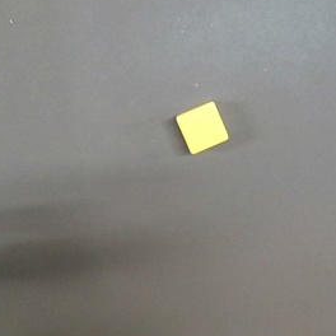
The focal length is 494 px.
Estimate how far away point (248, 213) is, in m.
0.663
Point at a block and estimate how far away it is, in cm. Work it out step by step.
Position in the image: (201, 129)
Edge pixels: (182, 136), (221, 120)
Size in pixels = sqrt((221 - 182)**2 + (136 - 120)**2) = 42 px
Actual size ~ 5.3 cm
Depth = focal length * actual size / size in pixels = 494 * 5.3 / 42 = 62.3 cm
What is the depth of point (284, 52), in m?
0.620
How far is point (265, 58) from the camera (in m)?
0.621
